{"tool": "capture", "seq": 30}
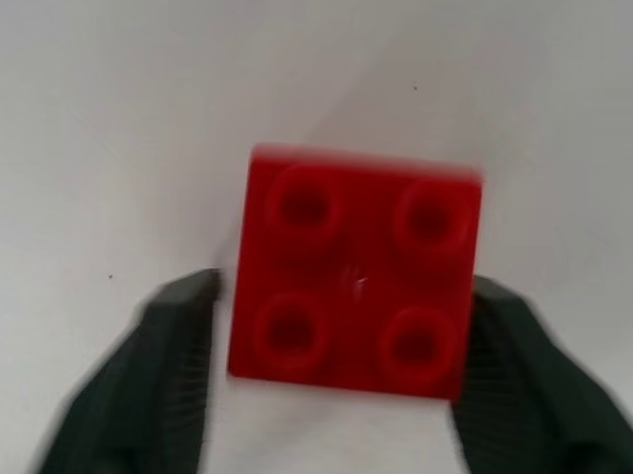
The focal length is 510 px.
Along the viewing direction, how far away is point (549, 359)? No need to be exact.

69 mm

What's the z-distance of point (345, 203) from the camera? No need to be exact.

74 mm

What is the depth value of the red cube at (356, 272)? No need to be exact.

74 mm

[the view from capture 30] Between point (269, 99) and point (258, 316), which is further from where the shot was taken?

point (269, 99)

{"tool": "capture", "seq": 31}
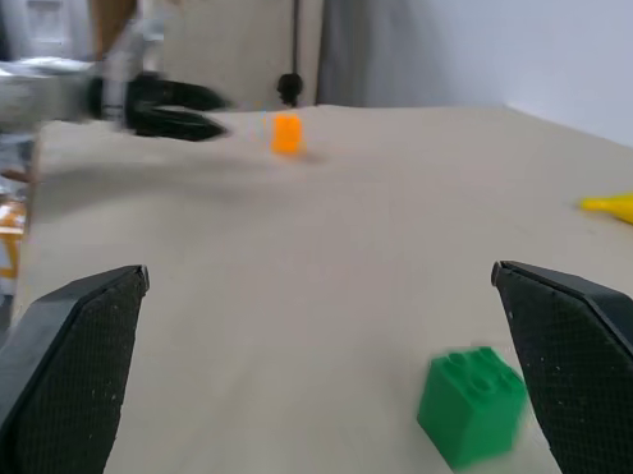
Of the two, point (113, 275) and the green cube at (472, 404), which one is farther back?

the green cube at (472, 404)

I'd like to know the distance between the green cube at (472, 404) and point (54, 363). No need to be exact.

176 mm

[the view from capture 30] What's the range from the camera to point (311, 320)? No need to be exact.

73 mm

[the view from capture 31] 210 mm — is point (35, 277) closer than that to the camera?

no

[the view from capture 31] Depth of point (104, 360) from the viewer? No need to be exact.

79 mm

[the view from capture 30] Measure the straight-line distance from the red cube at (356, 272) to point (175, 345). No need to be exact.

28 mm

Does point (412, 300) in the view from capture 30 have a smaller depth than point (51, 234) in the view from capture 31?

yes

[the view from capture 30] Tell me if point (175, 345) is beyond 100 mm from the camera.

no

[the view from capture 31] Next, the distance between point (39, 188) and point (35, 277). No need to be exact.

163 mm

